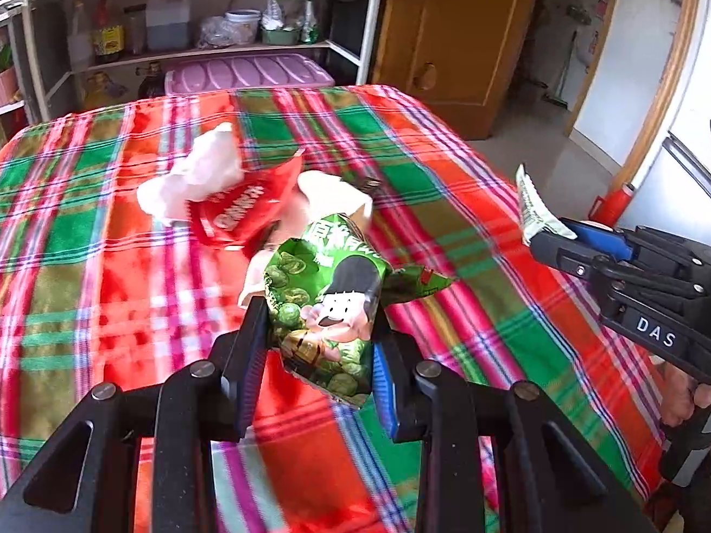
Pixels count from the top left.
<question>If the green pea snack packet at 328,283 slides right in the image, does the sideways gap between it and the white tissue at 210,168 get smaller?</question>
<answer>no</answer>
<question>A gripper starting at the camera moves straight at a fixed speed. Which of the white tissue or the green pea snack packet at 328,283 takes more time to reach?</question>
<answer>the white tissue</answer>
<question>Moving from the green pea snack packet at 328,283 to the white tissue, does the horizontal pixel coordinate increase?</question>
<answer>no</answer>
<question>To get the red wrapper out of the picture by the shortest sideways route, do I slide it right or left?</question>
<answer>left</answer>
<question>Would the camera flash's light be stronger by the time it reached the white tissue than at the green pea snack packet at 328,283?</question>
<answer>no</answer>
